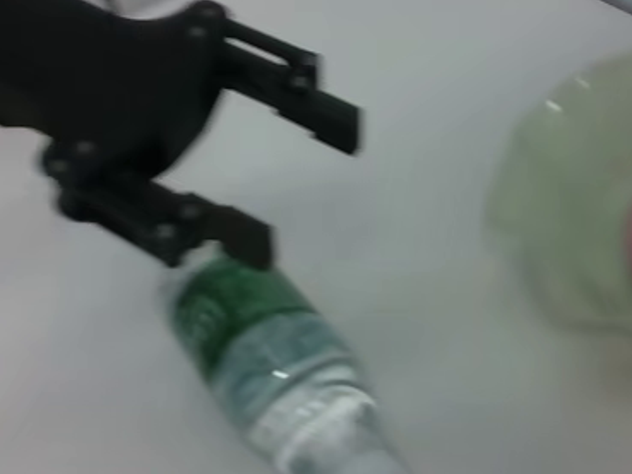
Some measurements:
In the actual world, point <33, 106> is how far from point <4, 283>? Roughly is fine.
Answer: 27 cm
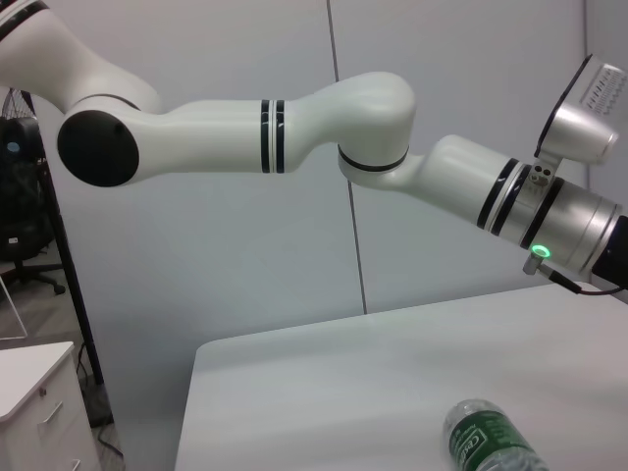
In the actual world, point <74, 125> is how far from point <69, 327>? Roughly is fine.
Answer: 289 cm
